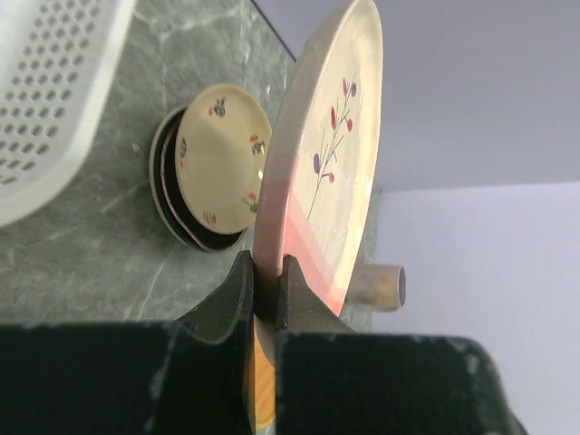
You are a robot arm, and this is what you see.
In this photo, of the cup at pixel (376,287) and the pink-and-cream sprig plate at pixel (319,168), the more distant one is the cup.
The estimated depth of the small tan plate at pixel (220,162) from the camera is 0.377 m.
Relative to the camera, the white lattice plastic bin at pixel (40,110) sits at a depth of 0.203 m.
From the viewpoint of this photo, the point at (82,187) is 0.270 m away.
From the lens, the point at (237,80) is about 0.448 m away.
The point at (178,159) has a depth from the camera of 0.311 m.
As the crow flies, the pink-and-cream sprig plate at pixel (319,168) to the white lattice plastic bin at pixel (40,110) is 0.166 m.
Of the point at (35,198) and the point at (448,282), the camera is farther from the point at (448,282).
